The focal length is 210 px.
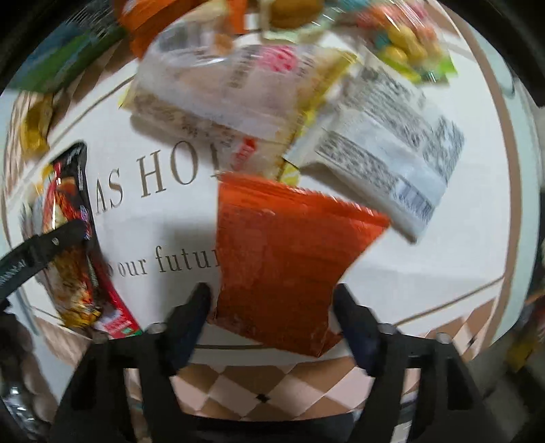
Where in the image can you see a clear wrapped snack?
[221, 89]

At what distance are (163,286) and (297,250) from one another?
0.09 m

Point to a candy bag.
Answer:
(408,37)

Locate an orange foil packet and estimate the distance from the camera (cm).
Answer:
(286, 262), 8.1 cm

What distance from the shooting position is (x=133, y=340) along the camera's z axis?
0.06 m

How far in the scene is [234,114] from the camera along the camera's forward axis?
0.08 m

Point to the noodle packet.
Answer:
(69, 276)

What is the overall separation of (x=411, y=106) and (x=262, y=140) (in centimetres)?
7.7

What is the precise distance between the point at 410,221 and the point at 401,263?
2.5 centimetres

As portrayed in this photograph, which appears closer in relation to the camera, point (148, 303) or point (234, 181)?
point (234, 181)

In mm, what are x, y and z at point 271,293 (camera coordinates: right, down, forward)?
(0, 27, 86)

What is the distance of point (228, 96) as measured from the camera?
0.266 feet

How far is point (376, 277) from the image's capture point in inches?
3.88

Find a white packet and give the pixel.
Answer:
(385, 150)

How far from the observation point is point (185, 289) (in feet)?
0.36

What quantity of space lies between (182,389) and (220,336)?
0.319 ft

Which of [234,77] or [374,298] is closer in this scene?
[234,77]

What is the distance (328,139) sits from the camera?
8.1 centimetres

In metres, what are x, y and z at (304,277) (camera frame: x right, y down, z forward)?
(0.013, 0.019, 0.081)

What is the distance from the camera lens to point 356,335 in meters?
0.07

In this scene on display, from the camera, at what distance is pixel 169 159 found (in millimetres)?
93
